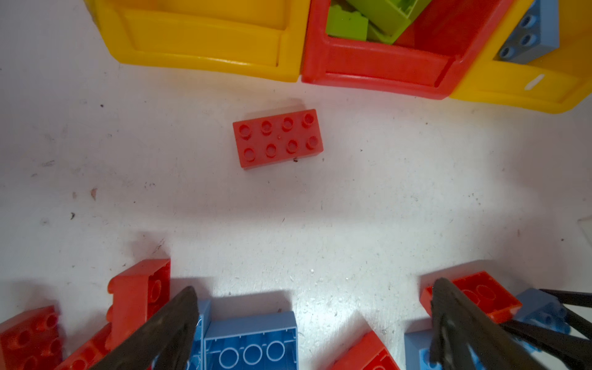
Suppose a robot drags the red container seen at [422, 66] a little to the right. Relative to the image, is that away from the centre or toward the centre? Answer: away from the centre
Looking through the camera, which side of the blue lego seen at [533, 40] does the red lego seen at [280, 137] not sit on, right or left? Answer: right
The red container seen at [422, 66] never gets reached by a sideways scan starting at the image centre if the scan goes which way, right or left? Answer: left
Scanning this photo from bottom to top, which do you reach first, the blue lego seen at [533, 40] or the red lego seen at [280, 137]? Answer: the red lego
If a robot told to pick up whichever of the blue lego seen at [533, 40] or the red lego seen at [280, 137] is on the left grabbed the wrong one, which did it grab? Answer: the blue lego
